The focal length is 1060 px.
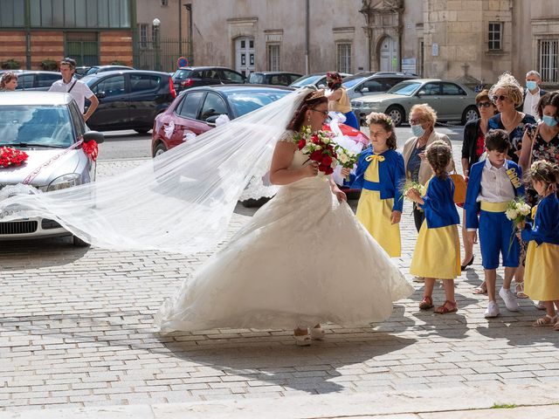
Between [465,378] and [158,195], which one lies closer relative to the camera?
[465,378]

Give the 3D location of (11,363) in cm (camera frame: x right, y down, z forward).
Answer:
(-181, 104, 714)

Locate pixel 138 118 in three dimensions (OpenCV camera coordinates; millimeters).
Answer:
(-3624, -2345, 27172)

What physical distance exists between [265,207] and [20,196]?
9.01 ft

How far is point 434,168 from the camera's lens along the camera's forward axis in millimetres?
8727

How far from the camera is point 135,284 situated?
977 cm

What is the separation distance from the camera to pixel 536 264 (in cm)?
814

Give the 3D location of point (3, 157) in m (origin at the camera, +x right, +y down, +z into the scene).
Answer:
(-2.88, -0.54, 11.02)

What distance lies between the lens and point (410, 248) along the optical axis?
11.5 meters

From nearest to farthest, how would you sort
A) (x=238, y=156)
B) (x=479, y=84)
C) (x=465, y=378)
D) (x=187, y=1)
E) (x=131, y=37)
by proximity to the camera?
(x=465, y=378) → (x=238, y=156) → (x=479, y=84) → (x=131, y=37) → (x=187, y=1)

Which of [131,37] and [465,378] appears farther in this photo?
[131,37]

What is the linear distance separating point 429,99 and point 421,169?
857 inches

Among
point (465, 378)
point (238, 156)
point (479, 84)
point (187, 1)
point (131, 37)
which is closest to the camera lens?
point (465, 378)

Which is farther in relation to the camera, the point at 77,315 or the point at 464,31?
the point at 464,31

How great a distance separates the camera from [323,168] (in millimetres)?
7598

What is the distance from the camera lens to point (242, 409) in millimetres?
5953

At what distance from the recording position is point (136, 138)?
26.6m

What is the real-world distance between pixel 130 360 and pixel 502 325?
293cm

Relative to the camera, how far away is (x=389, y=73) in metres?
33.9

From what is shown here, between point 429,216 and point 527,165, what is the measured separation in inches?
38.7

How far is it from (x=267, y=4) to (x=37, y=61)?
11728 millimetres

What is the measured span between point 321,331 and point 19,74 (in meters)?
26.6

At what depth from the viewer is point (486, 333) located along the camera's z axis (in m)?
7.97
